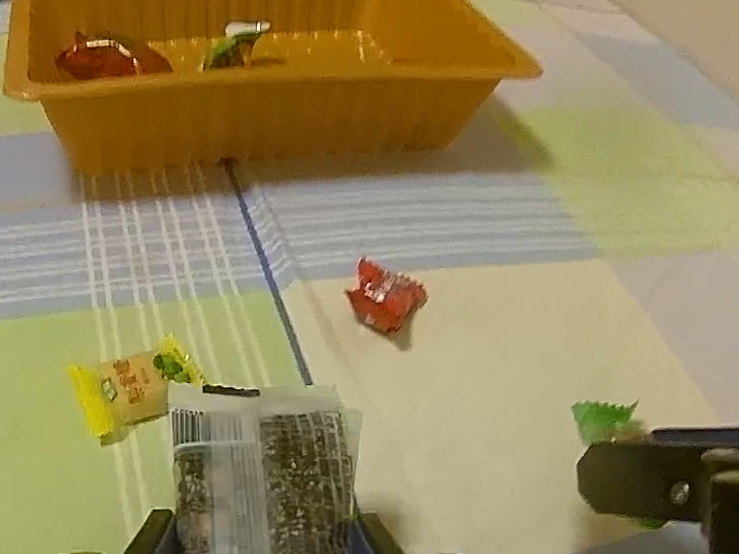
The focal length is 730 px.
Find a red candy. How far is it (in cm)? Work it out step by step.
Location: (383, 302)
Opposite edges: (354, 285), (414, 315)
Size in pixels = √((414 - 354)² + (315 - 285)²) = 67 px
Physical size ≈ 2.8 cm
Distance = focal length × physical size / size in pixels = 730 × 2.8 / 67 = 30.5 cm
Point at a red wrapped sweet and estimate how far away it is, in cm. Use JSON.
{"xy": [99, 56], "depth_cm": 39.1}
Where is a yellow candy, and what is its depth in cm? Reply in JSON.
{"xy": [138, 394], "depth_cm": 25.1}
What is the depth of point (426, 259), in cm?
32.9
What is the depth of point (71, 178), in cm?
35.2
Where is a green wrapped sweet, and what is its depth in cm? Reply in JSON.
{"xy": [240, 47], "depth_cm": 41.1}
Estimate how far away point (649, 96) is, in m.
0.489
